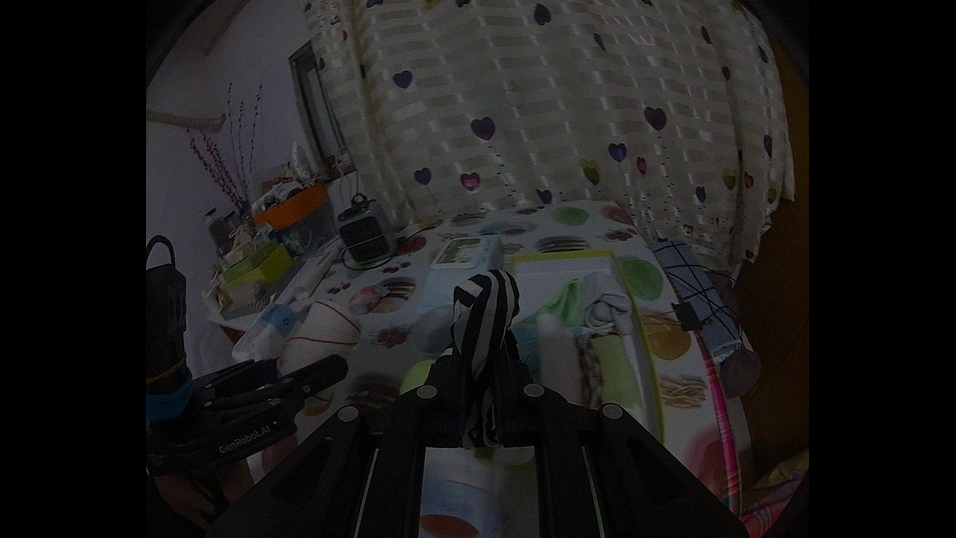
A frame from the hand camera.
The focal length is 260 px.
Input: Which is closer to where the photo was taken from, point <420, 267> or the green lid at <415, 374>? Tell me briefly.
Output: The green lid at <415, 374>, I think.
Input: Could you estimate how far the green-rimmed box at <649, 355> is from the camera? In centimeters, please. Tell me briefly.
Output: The depth is 18.8 cm.
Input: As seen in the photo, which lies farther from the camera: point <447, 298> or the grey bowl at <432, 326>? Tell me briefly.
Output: Point <447, 298> sits farther back.
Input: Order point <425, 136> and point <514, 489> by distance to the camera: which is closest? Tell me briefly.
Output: Point <514, 489> is closer.
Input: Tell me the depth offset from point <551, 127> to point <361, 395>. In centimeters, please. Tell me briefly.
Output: Looks like -24.6 cm.
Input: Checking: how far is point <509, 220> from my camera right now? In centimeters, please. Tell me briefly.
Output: Around 56.4 cm.
